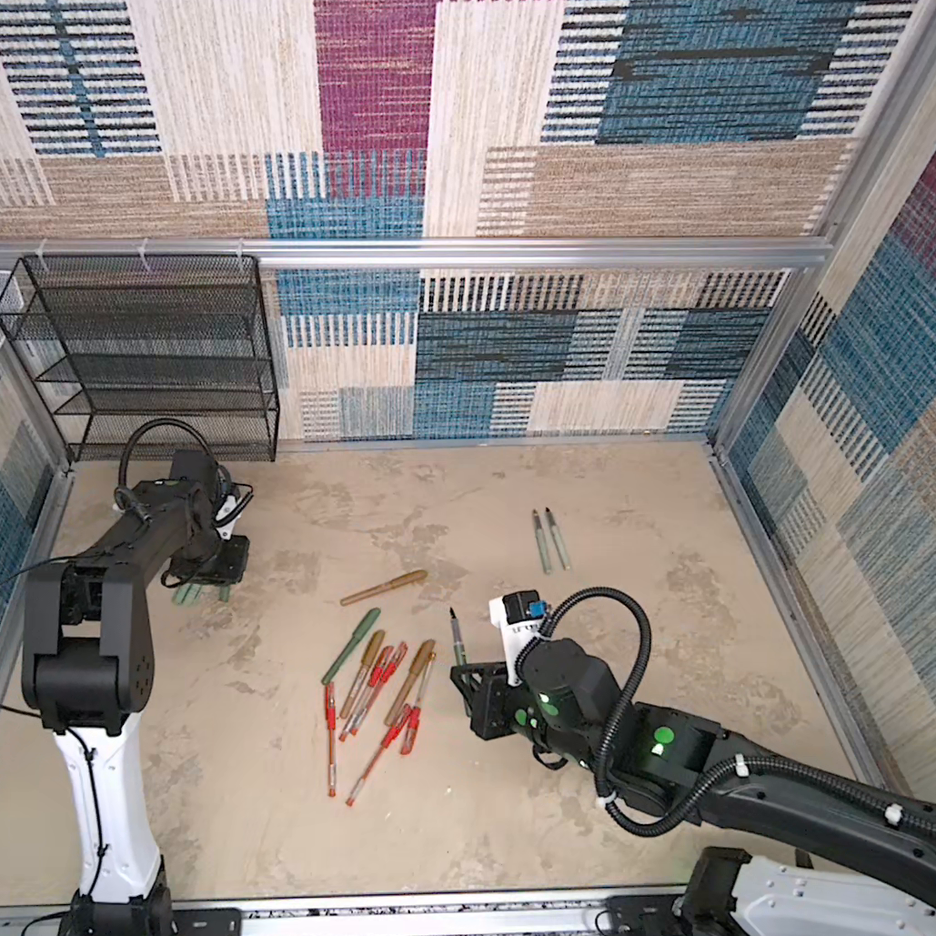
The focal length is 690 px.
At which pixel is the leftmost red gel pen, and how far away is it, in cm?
(329, 701), 92.1 cm
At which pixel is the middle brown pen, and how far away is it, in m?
(375, 642), 0.974 m
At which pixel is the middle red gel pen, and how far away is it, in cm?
(398, 655), 96.2 cm
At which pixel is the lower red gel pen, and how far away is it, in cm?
(394, 732), 89.4 cm
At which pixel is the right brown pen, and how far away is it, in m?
(427, 649), 0.967 m
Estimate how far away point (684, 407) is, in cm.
122.1
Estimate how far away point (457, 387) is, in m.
1.182
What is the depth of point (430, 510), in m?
1.132
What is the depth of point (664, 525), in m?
1.111
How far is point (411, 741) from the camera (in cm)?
89.1
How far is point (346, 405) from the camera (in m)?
1.204
